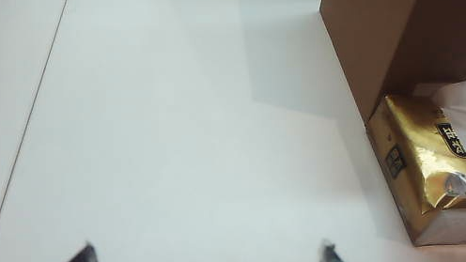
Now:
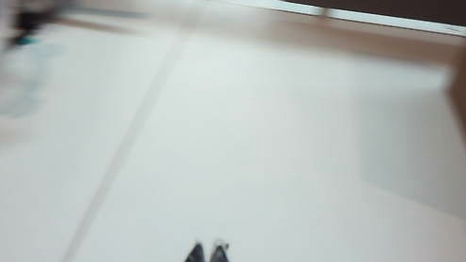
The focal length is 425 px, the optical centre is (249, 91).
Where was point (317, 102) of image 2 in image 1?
[208, 38]
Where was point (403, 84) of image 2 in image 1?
[284, 12]
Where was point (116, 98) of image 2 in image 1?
[9, 61]
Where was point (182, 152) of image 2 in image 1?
[87, 102]
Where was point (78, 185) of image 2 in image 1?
out of view
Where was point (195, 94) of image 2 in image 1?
[91, 46]
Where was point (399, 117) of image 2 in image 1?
[281, 42]
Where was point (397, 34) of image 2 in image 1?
out of view
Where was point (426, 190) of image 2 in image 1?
[303, 99]
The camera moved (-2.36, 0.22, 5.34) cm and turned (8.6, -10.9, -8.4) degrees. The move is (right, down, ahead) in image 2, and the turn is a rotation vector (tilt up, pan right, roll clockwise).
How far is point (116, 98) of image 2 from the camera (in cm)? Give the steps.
Same point in image 1: (9, 61)
Lens distortion: small
With the camera's turn undone = (9, 61) rotated by (-8.6, 10.9, 8.4) degrees = (109, 98)
Disparity in x = 109 - 116 = -7 px, too small to triangulate
Estimated depth: about 47.9 cm
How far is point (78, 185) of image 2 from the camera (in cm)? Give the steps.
Same point in image 1: out of view, so can't triangulate
Estimated depth: about 37.7 cm
